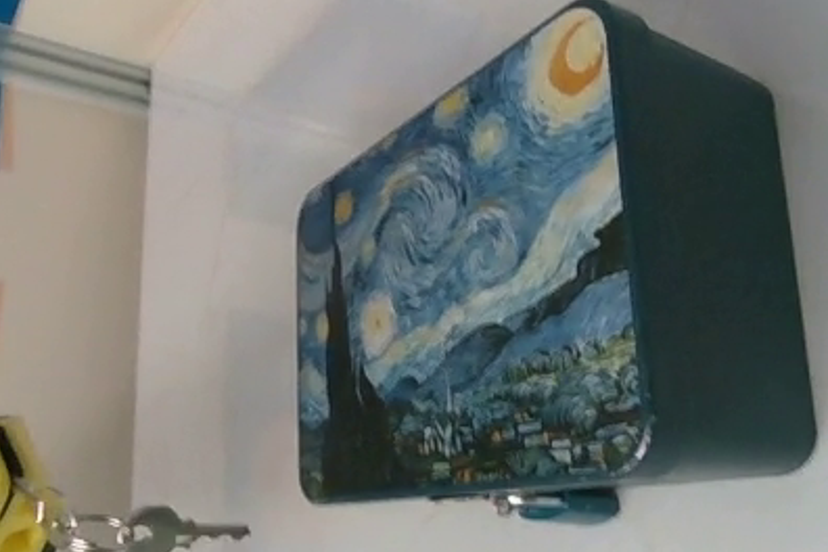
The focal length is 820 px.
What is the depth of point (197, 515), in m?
0.62
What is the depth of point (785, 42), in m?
0.25
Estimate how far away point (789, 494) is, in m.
0.23
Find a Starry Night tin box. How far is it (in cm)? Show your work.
Position in the image: (553, 258)
Edges: (528, 34), (559, 487)
Apparent size = sqrt((559 - 528)^2 + (487 - 34)^2) = 454 px
Physical size ≈ 12.7 cm
Depth = focal length * physical size / apparent size = 820 * 12.7 / 454 = 22.9 cm
